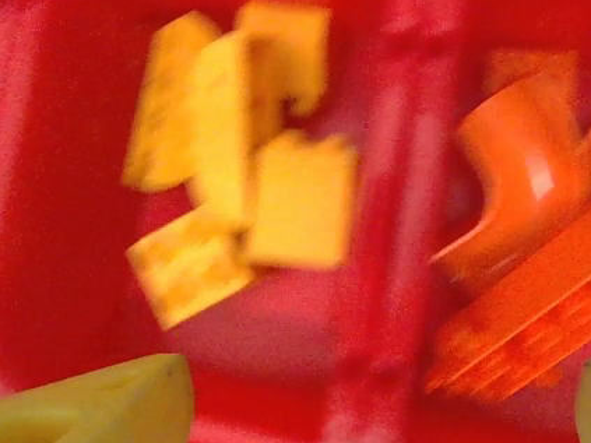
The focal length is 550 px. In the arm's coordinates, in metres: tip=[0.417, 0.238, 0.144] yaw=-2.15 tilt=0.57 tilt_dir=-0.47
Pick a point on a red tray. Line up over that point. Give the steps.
Red tray: pixel (310, 362)
Spot straight below the gripper: (397, 336)
Gap right in the picture ≈ -0.038 m
Gap up in the picture ≈ -0.024 m
Picture right, in the arm's axes = (cos(yaw), sin(yaw)) = (cos(-2.15), sin(-2.15)) = (-0.547, -0.837)
Picture up, in the arm's axes = (-sin(yaw), cos(yaw)) = (0.837, -0.547)
Move = gap right × picture right + gap up × picture up = -0.038 × (-0.547, -0.837) + (-0.024) × (0.837, -0.547) = (0.001, 0.045) m
Target = tip + move = (0.417, 0.238) + (0.001, 0.045) = (0.418, 0.283) m
Distance to move = √(0.001² + 0.045²) = 0.045 m
Lined up before moving (within 0.02 m)? 0.045 ≥ 0.02, so no
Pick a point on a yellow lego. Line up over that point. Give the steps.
Yellow lego: pixel (303, 179)
Spot straight below the gripper: (397, 336)
Gap right in the picture ≈ -0.032 m
Gap up in the picture ≈ 0.045 m
Picture right, in the arm's axes = (cos(yaw), sin(yaw)) = (cos(-2.15), sin(-2.15)) = (-0.547, -0.837)
Picture up, in the arm's axes = (-sin(yaw), cos(yaw)) = (0.837, -0.547)
Move = gap right × picture right + gap up × picture up = -0.032 × (-0.547, -0.837) + 0.045 × (0.837, -0.547) = (0.055, 0.002) m
Target = tip + move = (0.417, 0.238) + (0.055, 0.002) = (0.472, 0.240) m
Distance to move = √(0.055² + 0.002²) = 0.055 m
Lined up before moving (within 0.02 m)? 0.055 ≥ 0.02, so no
